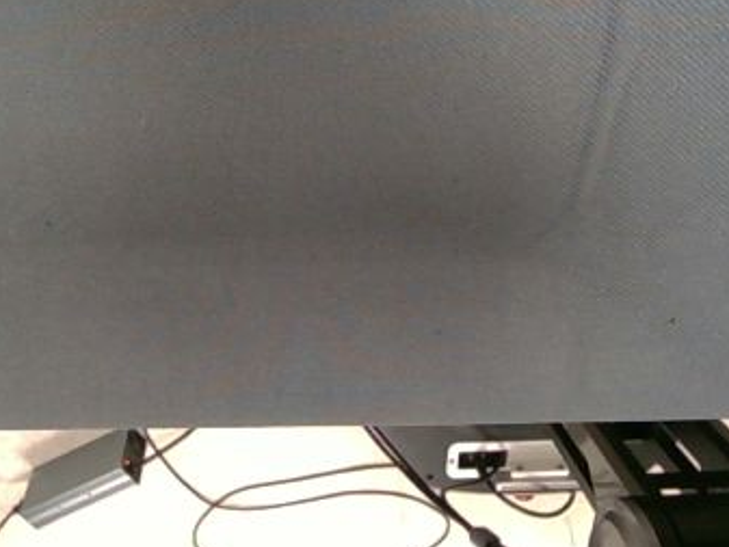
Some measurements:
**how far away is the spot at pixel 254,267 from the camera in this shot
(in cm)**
Somewhere near 21 cm.

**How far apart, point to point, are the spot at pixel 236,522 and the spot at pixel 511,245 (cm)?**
They're about 149 cm apart.

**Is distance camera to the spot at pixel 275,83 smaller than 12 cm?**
Nope

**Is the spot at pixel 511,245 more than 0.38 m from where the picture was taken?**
Nope

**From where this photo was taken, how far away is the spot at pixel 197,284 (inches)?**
8 in from the camera.

